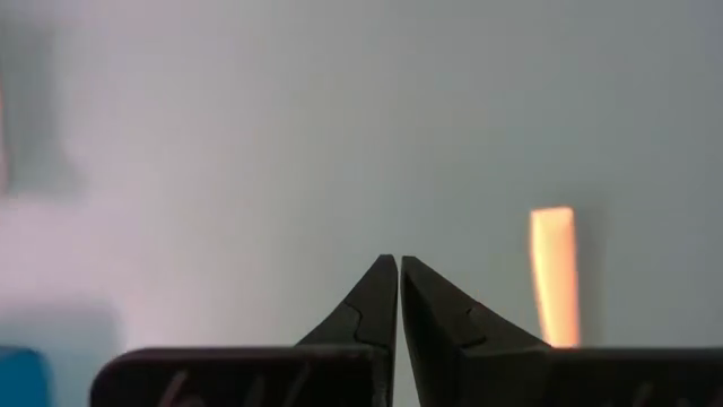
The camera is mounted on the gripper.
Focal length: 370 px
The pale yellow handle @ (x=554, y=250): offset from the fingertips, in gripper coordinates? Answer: 9.1 centimetres right; 3.3 centimetres down; 7.9 centimetres forward
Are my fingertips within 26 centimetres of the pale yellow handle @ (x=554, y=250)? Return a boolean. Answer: True
